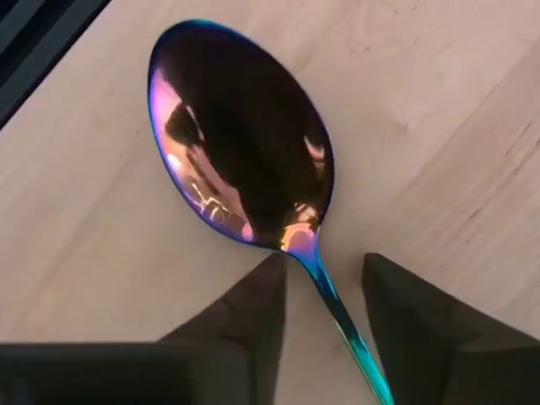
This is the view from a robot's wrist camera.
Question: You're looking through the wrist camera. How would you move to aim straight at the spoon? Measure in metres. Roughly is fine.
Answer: 0.02 metres left, then 0.04 metres up.

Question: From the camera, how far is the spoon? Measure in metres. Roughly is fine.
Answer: 0.08 metres.

